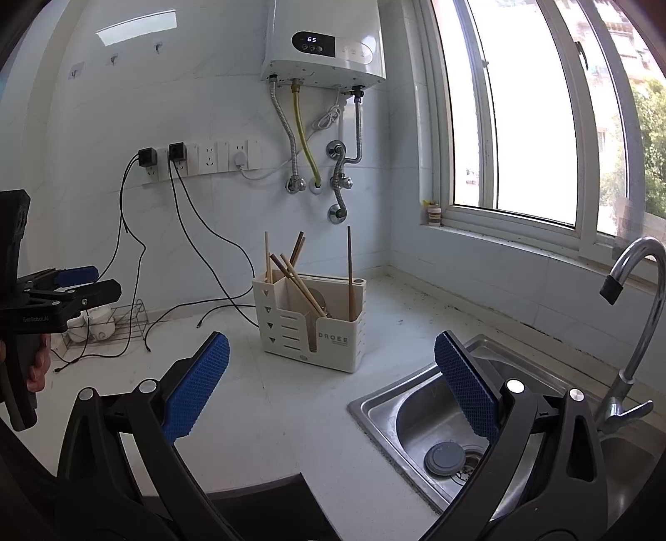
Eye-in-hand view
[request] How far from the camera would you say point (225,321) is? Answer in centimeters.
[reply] around 64.4 cm
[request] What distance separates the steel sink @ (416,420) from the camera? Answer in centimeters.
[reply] around 37.2 cm
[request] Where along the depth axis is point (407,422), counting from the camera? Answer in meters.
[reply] around 0.359 m
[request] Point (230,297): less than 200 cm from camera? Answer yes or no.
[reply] yes
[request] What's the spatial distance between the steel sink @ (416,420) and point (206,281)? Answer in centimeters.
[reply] around 64.0 cm
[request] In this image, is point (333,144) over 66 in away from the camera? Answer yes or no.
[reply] no
